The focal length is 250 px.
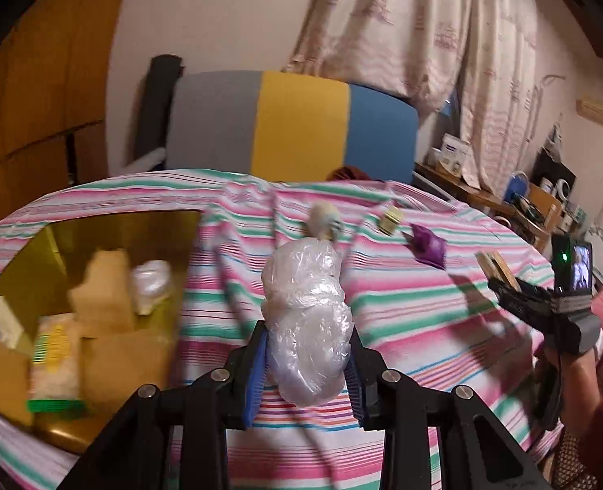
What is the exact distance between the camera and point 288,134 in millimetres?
937

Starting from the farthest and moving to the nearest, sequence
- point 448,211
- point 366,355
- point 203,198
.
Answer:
point 448,211 > point 203,198 > point 366,355

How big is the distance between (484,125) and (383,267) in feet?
4.65

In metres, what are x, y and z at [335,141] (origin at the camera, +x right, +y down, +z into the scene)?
(0.141, -0.438, 0.975)

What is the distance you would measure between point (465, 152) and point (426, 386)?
1.40 meters

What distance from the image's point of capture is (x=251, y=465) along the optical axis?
4.18 inches

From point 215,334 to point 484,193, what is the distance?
5.028 ft

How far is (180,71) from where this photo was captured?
0.86 meters

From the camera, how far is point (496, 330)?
0.792 feet

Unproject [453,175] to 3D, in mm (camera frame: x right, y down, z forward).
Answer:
(858, -413, 1184)

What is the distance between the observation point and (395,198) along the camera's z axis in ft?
1.72

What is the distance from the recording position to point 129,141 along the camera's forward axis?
1047 mm

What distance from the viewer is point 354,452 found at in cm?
12.0

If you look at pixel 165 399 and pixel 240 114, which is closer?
pixel 165 399

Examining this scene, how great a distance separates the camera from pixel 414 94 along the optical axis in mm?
970

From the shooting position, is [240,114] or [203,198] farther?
[240,114]

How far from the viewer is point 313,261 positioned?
4.75 inches

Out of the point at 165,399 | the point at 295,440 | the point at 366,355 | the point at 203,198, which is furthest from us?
the point at 203,198

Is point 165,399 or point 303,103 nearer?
point 165,399

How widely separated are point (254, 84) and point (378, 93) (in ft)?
1.85

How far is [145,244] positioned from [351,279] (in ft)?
0.90

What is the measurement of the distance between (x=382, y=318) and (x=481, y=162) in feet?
4.88

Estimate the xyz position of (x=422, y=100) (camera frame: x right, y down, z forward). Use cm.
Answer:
(59.8, -73.6, 98.7)
